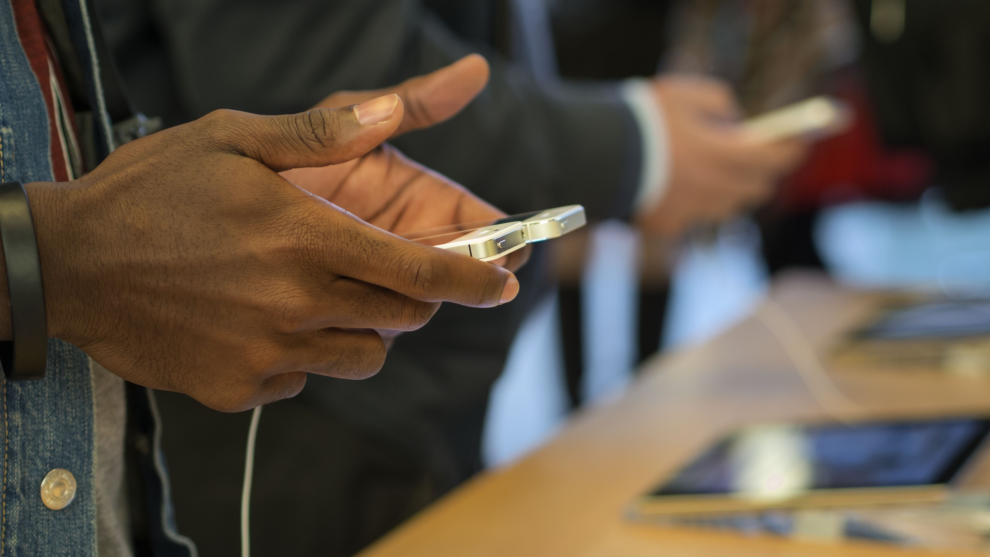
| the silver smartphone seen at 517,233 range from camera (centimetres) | 74.8 |
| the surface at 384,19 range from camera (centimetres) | 114.4 |
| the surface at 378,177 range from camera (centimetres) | 87.5 |
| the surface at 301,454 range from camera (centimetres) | 127.0 |
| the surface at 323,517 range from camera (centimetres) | 130.4 |
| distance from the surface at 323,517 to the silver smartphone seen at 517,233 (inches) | 23.3 |
